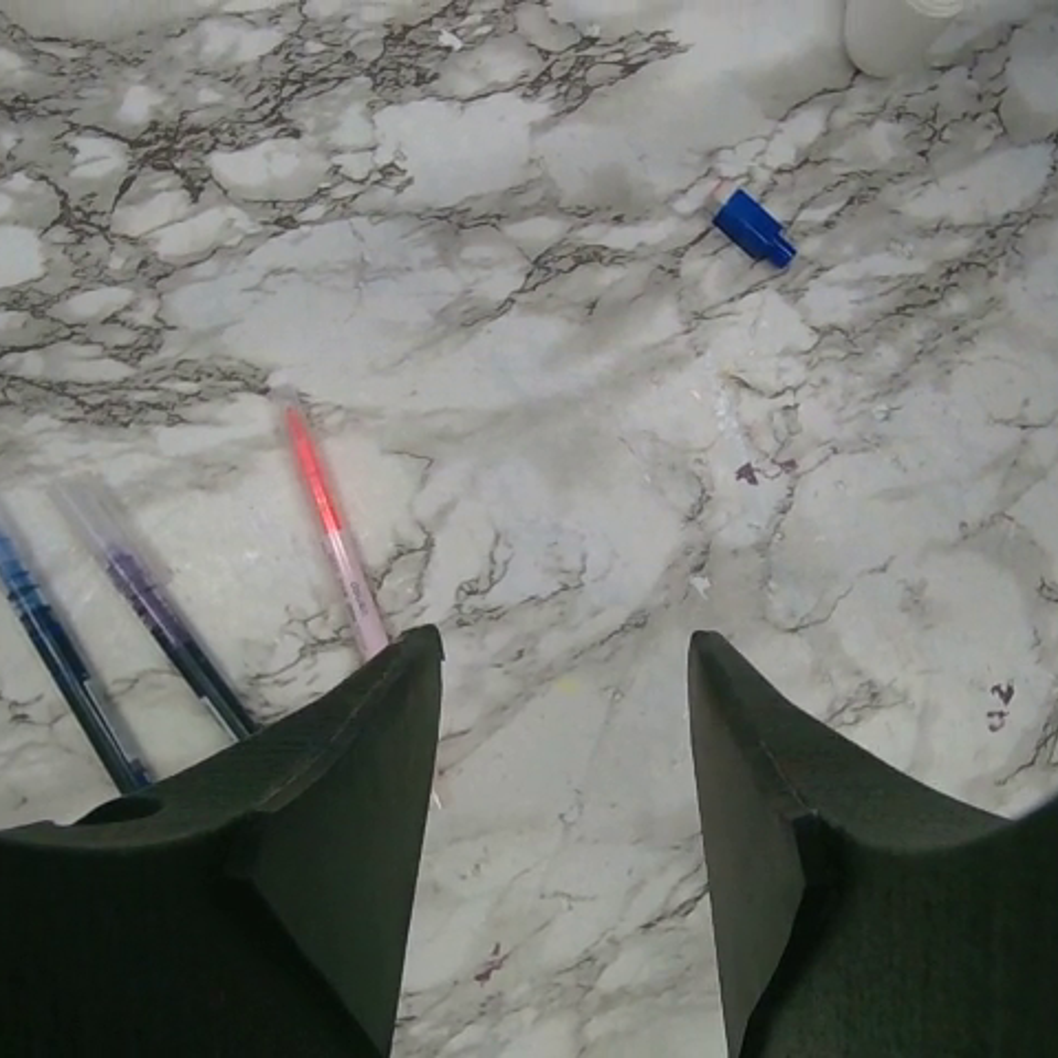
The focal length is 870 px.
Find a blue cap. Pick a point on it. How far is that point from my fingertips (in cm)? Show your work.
Where the fingertips would meet: pixel (565, 649), depth: about 14.9 cm
Blue cap: pixel (754, 225), depth: about 32.6 cm
Forward = object depth - fingertip depth = 32.6 - 14.9 = 17.7 cm
Right of the fingertips: about 6.4 cm
Down from the fingertips: about -13.8 cm
Distance = sqrt(forward^2 + right^2 + down^2) = sqrt(17.7^2 + 6.4^2 + (-13.8)^2) = 23.3 cm
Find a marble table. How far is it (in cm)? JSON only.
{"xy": [554, 397], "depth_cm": 31.8}
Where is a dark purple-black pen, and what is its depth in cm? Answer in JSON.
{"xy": [162, 613], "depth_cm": 28.1}
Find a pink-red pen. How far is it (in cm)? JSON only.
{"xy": [333, 530], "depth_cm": 29.8}
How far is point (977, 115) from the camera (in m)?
0.361
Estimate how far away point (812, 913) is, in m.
0.061
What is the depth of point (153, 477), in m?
0.290
